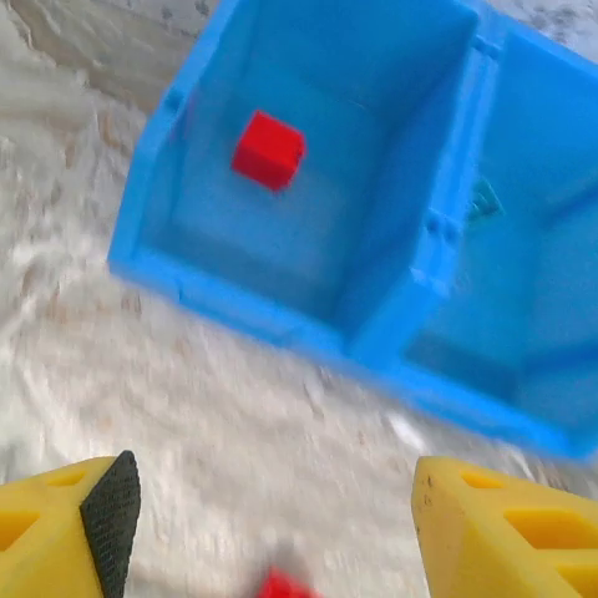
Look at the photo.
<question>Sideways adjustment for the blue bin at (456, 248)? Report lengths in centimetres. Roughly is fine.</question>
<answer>right by 9 cm</answer>
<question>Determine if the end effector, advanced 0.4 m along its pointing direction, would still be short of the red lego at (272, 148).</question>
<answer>no</answer>
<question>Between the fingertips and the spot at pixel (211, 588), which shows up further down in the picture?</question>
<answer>the spot at pixel (211, 588)</answer>
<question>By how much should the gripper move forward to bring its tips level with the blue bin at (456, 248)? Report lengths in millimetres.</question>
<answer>164 mm</answer>
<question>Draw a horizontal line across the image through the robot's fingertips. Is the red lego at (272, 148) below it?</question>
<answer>no</answer>
